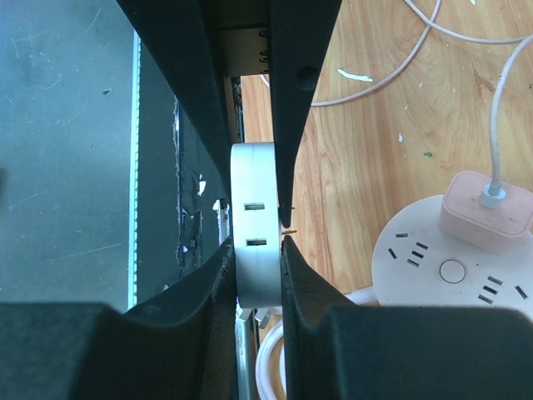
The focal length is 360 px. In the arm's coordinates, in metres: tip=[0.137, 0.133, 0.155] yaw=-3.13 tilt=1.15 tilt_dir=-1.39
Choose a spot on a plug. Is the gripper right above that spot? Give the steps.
Plug: pixel (487, 218)
Where the gripper would land: (335, 265)
Error right in the picture ~ 0.096 m
Error up in the picture ~ 0.017 m
Picture right, in the arm's axes = (cos(yaw), sin(yaw)) = (cos(-3.13), sin(-3.13)) = (-1.000, -0.012)
Picture up, in the arm's axes = (-sin(yaw), cos(yaw)) = (0.012, -1.000)
Move = error right * picture right + error up * picture up = 0.096 * (-1.000, -0.012) + 0.017 * (0.012, -1.000) = (-0.096, -0.018) m
Target = tip + move = (0.137, 0.133) + (-0.096, -0.018) = (0.041, 0.115) m
Length of the move = sqrt((-0.096)**2 + (-0.018)**2) = 0.098 m
Lined up (within 0.02 m)? 0.098 >= 0.02, so no
